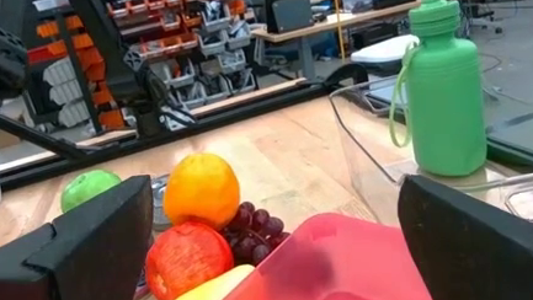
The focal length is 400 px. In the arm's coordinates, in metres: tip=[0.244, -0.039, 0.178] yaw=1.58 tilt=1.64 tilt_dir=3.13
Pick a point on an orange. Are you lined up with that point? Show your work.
Orange: pixel (202, 187)
Spot straight below the gripper: below the picture
Error right in the picture ≈ -0.063 m
Error up in the picture ≈ 0.216 m
Picture right, in the arm's axes = (cos(yaw), sin(yaw)) = (cos(1.58), sin(1.58)) = (-0.009, 1.000)
Picture up, in the arm's axes = (-sin(yaw), cos(yaw)) = (-1.000, -0.009)
Move = error right · picture right + error up · picture up = -0.063 · (-0.009, 1.000) + 0.216 · (-1.000, -0.009) = (-0.215, -0.065) m
New position = tip + move = (0.244, -0.039) + (-0.215, -0.065) = (0.029, -0.104) m
Distance to move = √((-0.215)² + (-0.065)²) = 0.225 m
Lined up (within 0.02 m)? 0.225 ≥ 0.02, so no
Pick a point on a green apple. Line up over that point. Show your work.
Green apple: pixel (95, 181)
Spot straight below the gripper: below the picture
Error right in the picture ≈ -0.206 m
Error up in the picture ≈ 0.329 m
Picture right, in the arm's axes = (cos(yaw), sin(yaw)) = (cos(1.58), sin(1.58)) = (-0.009, 1.000)
Picture up, in the arm's axes = (-sin(yaw), cos(yaw)) = (-1.000, -0.009)
Move = error right · picture right + error up · picture up = -0.206 · (-0.009, 1.000) + 0.329 · (-1.000, -0.009) = (-0.327, -0.209) m
New position = tip + move = (0.244, -0.039) + (-0.327, -0.209) = (-0.083, -0.248) m
Distance to move = √((-0.327)² + (-0.209)²) = 0.388 m
Lined up already (within 0.02 m)? 0.388 ≥ 0.02, so no
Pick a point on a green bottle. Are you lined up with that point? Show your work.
Green bottle: pixel (440, 71)
Spot straight below the gripper: below the picture
Error right in the picture ≈ 0.180 m
Error up in the picture ≈ 0.287 m
Picture right, in the arm's axes = (cos(yaw), sin(yaw)) = (cos(1.58), sin(1.58)) = (-0.009, 1.000)
Picture up, in the arm's axes = (-sin(yaw), cos(yaw)) = (-1.000, -0.009)
Move = error right · picture right + error up · picture up = 0.180 · (-0.009, 1.000) + 0.287 · (-1.000, -0.009) = (-0.289, 0.177) m
New position = tip + move = (0.244, -0.039) + (-0.289, 0.177) = (-0.045, 0.138) m
Distance to move = √((-0.289)² + 0.177²) = 0.339 m
Lined up (within 0.02 m)? 0.339 ≥ 0.02, so no
